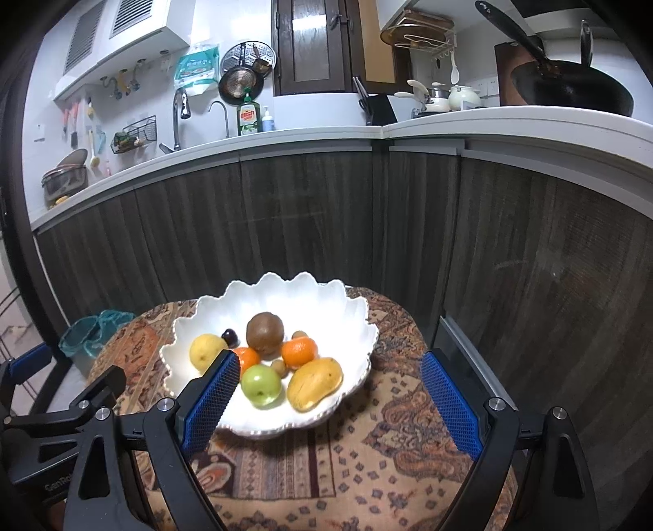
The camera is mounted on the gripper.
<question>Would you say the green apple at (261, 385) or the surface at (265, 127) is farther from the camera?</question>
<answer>the surface at (265, 127)</answer>
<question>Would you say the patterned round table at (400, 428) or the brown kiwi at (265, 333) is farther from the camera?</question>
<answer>the brown kiwi</answer>
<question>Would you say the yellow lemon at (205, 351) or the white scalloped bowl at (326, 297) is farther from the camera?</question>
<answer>the white scalloped bowl</answer>
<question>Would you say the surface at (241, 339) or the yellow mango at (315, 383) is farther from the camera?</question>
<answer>the surface at (241, 339)</answer>
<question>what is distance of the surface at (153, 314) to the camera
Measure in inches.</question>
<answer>~17.3 in</answer>
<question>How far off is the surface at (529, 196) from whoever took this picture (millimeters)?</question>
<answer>~224 mm</answer>
